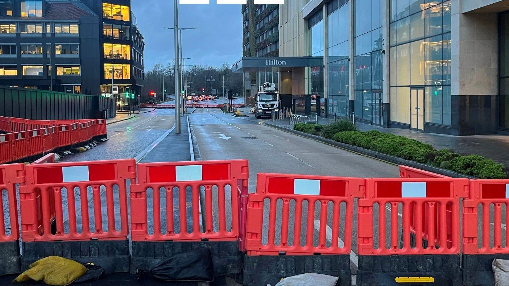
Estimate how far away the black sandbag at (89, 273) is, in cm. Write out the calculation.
Opposite edges: (72, 283), (104, 270)
Real size ~ 37.4 cm
Size in the image = sqrt((104 - 72)**2 + (283 - 270)**2) = 35 px
Focal length ~ 580 px
Distance from the camera = focal length * real size / size in the image = 580 * 37.4 / 35 = 619.8 cm
